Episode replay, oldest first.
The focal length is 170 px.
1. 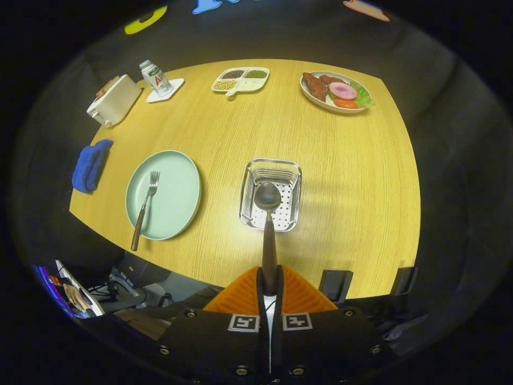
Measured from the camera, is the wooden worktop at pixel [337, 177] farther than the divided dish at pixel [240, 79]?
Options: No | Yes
No
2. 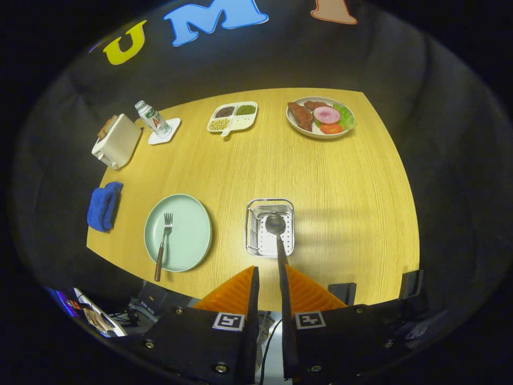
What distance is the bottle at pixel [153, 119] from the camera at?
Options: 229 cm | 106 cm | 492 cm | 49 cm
49 cm
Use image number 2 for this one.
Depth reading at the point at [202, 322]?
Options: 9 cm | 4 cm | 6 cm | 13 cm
6 cm
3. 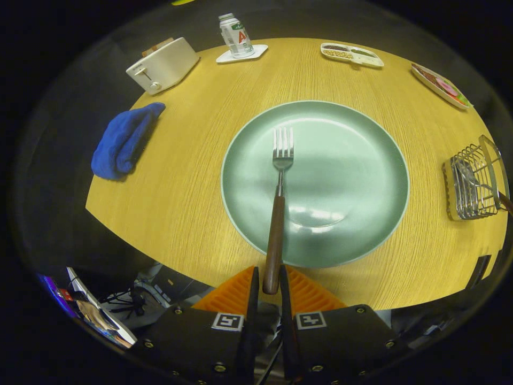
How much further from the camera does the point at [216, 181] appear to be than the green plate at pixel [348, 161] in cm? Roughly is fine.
4 cm
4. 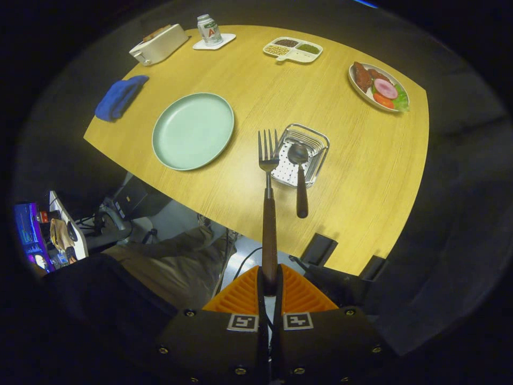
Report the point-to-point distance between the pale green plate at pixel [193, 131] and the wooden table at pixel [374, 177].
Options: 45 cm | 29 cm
45 cm
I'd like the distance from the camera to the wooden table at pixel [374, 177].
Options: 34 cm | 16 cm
34 cm
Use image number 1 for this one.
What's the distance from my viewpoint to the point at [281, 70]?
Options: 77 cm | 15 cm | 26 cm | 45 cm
45 cm
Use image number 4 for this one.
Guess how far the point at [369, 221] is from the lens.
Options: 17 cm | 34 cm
34 cm
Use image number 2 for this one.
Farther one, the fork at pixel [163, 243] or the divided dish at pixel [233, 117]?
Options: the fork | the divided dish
the divided dish
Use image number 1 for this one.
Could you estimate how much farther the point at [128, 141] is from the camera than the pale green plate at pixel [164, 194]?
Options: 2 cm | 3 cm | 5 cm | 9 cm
9 cm
